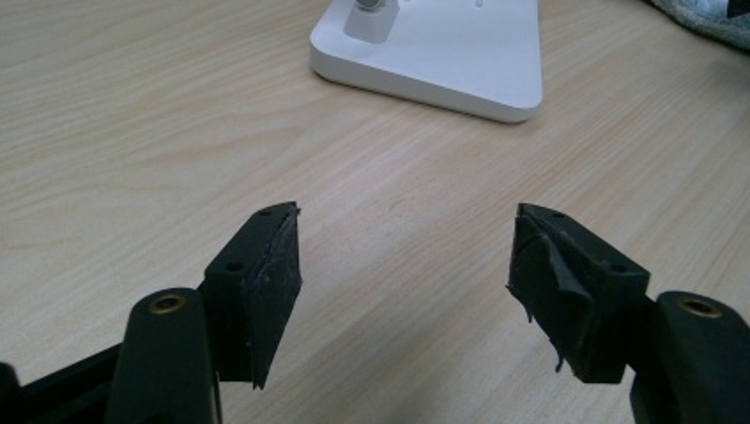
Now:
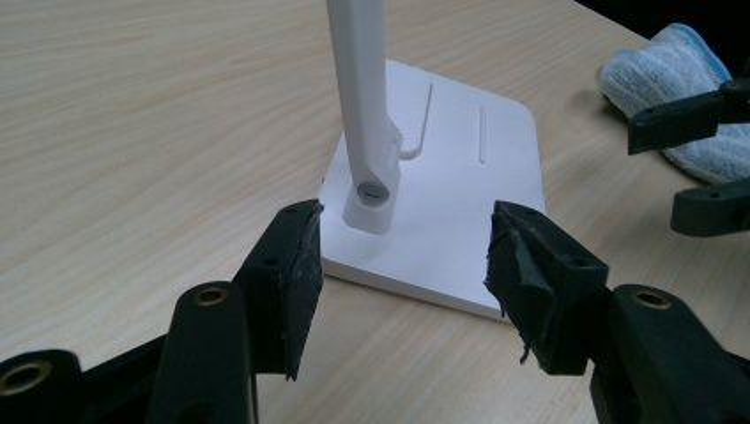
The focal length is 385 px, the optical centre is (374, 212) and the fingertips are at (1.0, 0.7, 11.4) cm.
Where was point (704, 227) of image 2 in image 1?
out of view
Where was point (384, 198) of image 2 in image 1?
[381, 4]
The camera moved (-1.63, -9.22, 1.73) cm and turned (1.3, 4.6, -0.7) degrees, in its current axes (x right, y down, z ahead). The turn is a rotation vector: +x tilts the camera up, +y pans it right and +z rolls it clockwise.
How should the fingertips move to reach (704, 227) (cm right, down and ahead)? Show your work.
In image 1: out of view, so can't triangulate
Depth by eye ≈ 15.7 cm
Right of the camera = (x - centre x) · depth / focal length = (704 - 374) · 15.7 / 385 = 13.5 cm
Down from the camera = (y - centre y) · depth / focal length = (227 - 212) · 15.7 / 385 = 0.6 cm
Offset = (right, down, depth) - fingertips = (13.5, 0.6, 15.7) - (1.0, 0.7, 11.4) = (12.5, -0.1, 4.3) cm
Would the fingertips close on that exact spot? no
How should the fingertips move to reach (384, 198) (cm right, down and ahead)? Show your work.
In image 1: (381, 4)
Lens distortion: small
Corrected for the turn = (381, 4) rotated by (-1.3, -4.6, 0.7) degrees = (353, 15)
Shift in y = 15 - 198 = -183 px
Pixels from centre = 15 - 212 = -197 px
Depth = (focal length · move down - pixels from centre · move ahead) / shift = (385 · (-9.22) - (-197) · 1.73) / (-183) = (-3549.7 - (-340.81)) / (-183) = -3208.89 / (-183) = 17.5 cm
Right of the camera = (x - centre x) · depth / focal length = (384 - 374) · 17.5 / 385 = 0.5 cm
Down from the camera = (y - centre y) · depth / focal length = (198 - 212) · 17.5 / 385 = -0.6 cm
Offset = (right, down, depth) - fingertips = (0.5, -0.6, 17.5) - (1.0, 0.7, 11.4) = (-0.5, -1.3, 6.1) cm
Would the fingertips close on that exact spot? no
